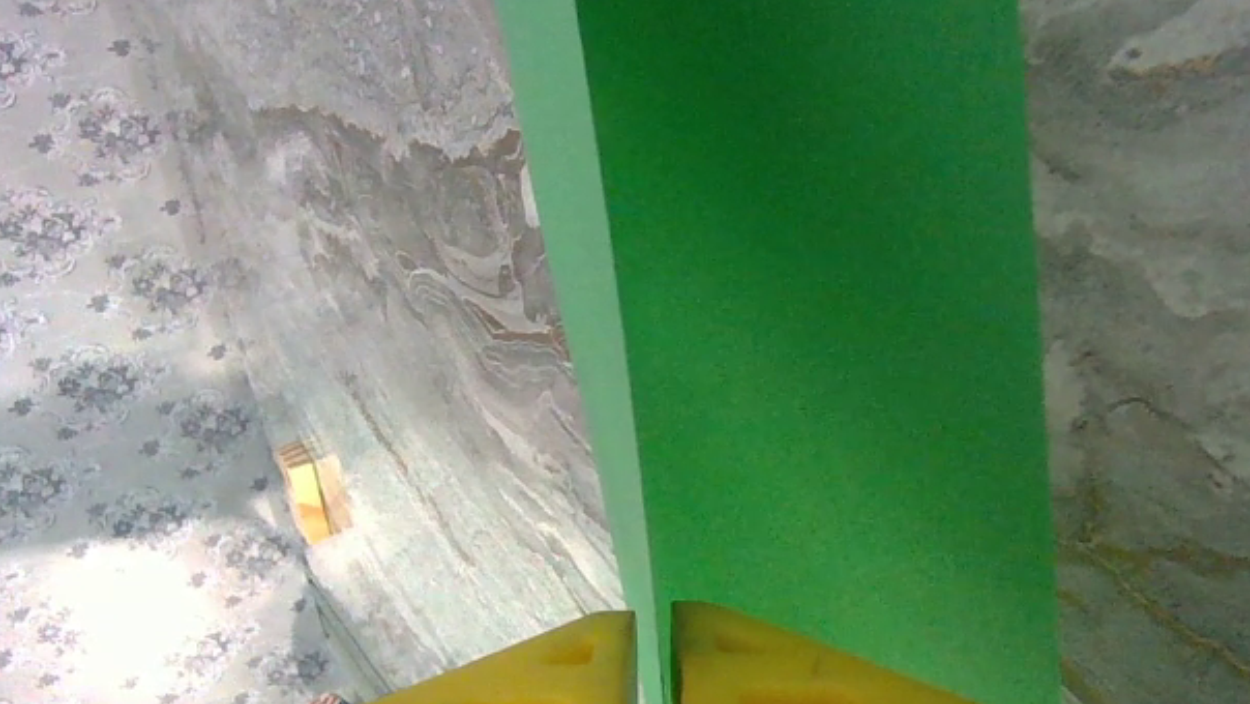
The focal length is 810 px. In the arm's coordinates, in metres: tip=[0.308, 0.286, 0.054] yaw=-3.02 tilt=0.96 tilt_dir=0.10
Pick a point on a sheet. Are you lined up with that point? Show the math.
Sheet: at (810, 255)
Spot straight below the gripper: (791, 569)
Gap right in the image ≈ -0.003 m
Gap up in the image ≈ 0.042 m
Image right, in the arm's axes = (cos(yaw), sin(yaw)) = (cos(-3.02), sin(-3.02)) = (-0.993, -0.121)
Image up, in the arm's axes = (-sin(yaw), cos(yaw)) = (0.121, -0.993)
Move = gap right × image right + gap up × image up = -0.003 × (-0.993, -0.121) + 0.042 × (0.121, -0.993) = (0.008, -0.041) m
New position = tip + move = (0.308, 0.286) + (0.008, -0.041) = (0.316, 0.245) m
Length of the move = √(0.008² + (-0.041)²) = 0.042 m
Lined up (within 0.02 m)? 0.042 ≥ 0.02, so no
